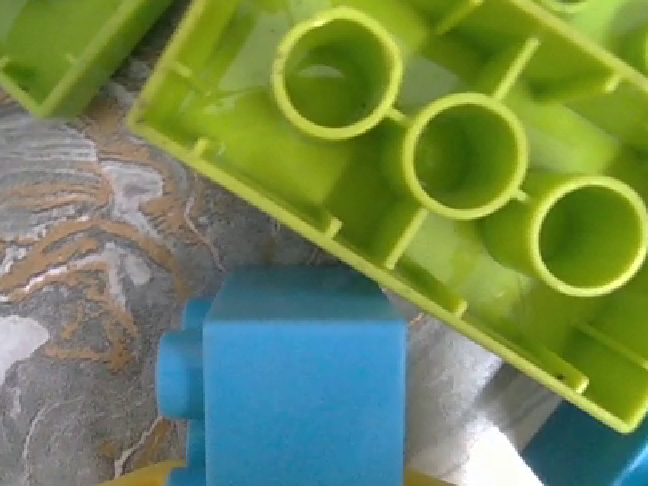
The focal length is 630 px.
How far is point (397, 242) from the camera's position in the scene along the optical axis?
7.0 cm

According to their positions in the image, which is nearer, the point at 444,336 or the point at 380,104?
the point at 380,104

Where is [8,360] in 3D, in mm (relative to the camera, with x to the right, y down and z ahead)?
(-46, 17, 88)

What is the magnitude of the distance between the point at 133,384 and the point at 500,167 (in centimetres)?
5.8

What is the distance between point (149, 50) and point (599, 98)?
0.056m

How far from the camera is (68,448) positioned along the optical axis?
90 mm

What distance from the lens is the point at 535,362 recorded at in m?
0.073

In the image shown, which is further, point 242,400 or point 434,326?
point 434,326

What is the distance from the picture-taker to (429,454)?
9.4 centimetres

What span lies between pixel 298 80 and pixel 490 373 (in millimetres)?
50

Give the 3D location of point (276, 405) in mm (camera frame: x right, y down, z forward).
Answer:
(-4, 15, 57)

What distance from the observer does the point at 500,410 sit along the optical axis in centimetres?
9.4

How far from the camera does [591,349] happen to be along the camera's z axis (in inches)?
3.10

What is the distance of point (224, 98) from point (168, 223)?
19 millimetres

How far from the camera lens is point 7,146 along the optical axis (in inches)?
3.30

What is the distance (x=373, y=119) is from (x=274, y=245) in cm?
2.9

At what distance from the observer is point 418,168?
0.084m

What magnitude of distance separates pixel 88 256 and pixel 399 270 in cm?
4.4

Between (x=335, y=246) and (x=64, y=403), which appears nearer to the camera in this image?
(x=335, y=246)

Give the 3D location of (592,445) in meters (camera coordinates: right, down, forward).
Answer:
(0.034, 0.026, 0.081)

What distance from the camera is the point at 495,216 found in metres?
0.076
